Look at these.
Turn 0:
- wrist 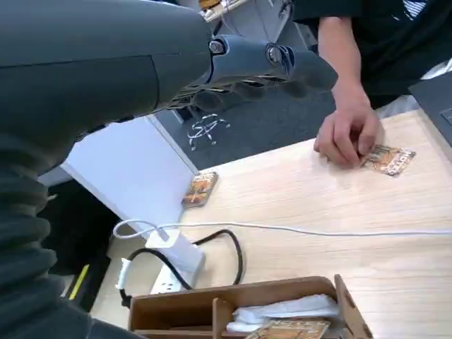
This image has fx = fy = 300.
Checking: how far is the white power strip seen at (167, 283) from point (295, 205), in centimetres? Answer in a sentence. From the white power strip seen at (167, 283) to point (295, 205) it is 21.2 cm.
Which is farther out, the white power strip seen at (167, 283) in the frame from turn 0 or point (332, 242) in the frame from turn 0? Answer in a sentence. Of the white power strip seen at (167, 283) in the frame from turn 0 and point (332, 242) in the frame from turn 0, the one sitting further away is the white power strip seen at (167, 283) in the frame from turn 0.
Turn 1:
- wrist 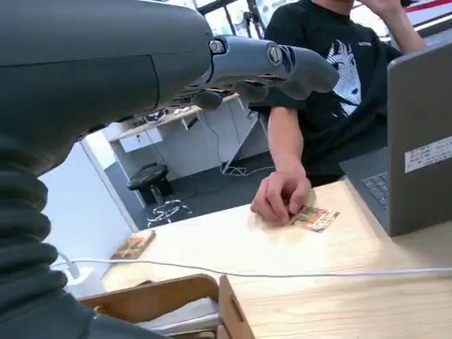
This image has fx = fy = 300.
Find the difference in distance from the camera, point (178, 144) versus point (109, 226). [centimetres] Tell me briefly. The extra depth of point (178, 144) over point (109, 226) is 184.5 cm.
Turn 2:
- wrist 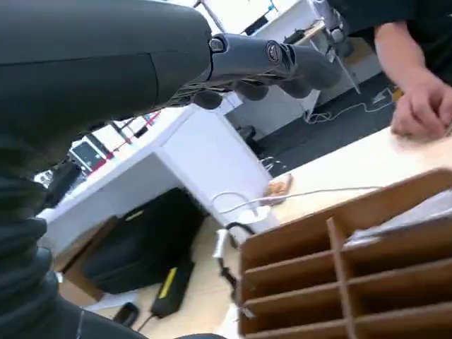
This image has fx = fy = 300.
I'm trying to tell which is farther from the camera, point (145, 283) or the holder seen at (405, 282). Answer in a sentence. Comparing the holder seen at (405, 282) and point (145, 283), the more distant object is point (145, 283).
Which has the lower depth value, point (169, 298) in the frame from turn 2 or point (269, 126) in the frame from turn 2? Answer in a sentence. Between point (169, 298) in the frame from turn 2 and point (269, 126) in the frame from turn 2, the one more in the foreground is point (169, 298) in the frame from turn 2.
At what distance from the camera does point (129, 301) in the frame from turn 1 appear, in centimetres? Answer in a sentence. Point (129, 301) in the frame from turn 1 sits 22.5 cm from the camera.
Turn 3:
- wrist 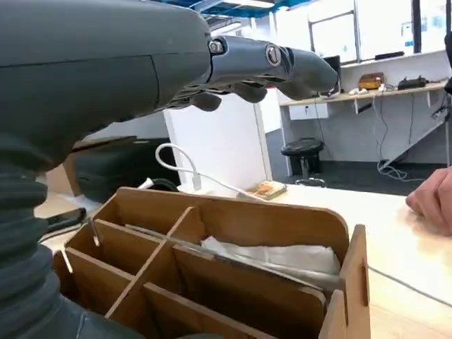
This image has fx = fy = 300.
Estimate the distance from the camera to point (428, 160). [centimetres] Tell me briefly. Point (428, 160) has a depth from the camera of 191.8 cm.
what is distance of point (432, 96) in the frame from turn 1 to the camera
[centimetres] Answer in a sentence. Point (432, 96) in the frame from turn 1 has a depth from the camera of 20.2 cm.
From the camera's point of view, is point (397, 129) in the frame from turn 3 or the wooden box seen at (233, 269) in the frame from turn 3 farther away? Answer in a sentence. Ranking the wooden box seen at (233, 269) in the frame from turn 3 and point (397, 129) in the frame from turn 3 by depth, the farther comes out as point (397, 129) in the frame from turn 3.
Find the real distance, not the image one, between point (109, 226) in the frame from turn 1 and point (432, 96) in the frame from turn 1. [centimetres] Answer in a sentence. Between point (109, 226) in the frame from turn 1 and point (432, 96) in the frame from turn 1, the distance is 53.3 cm.
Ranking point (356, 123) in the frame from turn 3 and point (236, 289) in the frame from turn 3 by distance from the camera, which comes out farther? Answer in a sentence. In terms of distance to the camera, between point (356, 123) in the frame from turn 3 and point (236, 289) in the frame from turn 3 the larger belongs to point (356, 123) in the frame from turn 3.
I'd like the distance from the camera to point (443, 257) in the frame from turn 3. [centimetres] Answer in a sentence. From the lens, point (443, 257) in the frame from turn 3 is about 27.1 cm away.
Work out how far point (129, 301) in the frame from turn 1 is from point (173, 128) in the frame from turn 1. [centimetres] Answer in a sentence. Point (173, 128) in the frame from turn 1 lies at a distance from point (129, 301) in the frame from turn 1 of about 219.4 cm.
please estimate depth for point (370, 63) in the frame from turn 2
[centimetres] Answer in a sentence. Along the camera's viewing axis, point (370, 63) in the frame from turn 2 is 206.0 cm out.
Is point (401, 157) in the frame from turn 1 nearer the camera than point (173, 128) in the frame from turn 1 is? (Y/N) Y
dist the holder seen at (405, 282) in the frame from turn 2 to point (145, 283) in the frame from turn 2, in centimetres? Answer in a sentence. In the real scene, the holder seen at (405, 282) in the frame from turn 2 and point (145, 283) in the frame from turn 2 are separated by 56.6 cm, point to point.
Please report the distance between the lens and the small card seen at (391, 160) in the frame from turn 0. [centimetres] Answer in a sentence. The depth of the small card seen at (391, 160) in the frame from turn 0 is 39.8 cm.
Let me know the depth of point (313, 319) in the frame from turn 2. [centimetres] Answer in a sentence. Measured from the camera, point (313, 319) in the frame from turn 2 is 24.0 cm away.
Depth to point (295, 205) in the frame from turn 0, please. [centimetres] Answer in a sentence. Point (295, 205) in the frame from turn 0 is at a depth of 43.6 cm.
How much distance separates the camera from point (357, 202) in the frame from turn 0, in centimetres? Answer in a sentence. Measured from the camera, point (357, 202) in the frame from turn 0 is 38.1 cm away.
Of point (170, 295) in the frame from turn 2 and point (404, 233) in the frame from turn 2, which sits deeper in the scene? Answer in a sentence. Of point (170, 295) in the frame from turn 2 and point (404, 233) in the frame from turn 2, the one farther from the camera is point (170, 295) in the frame from turn 2.
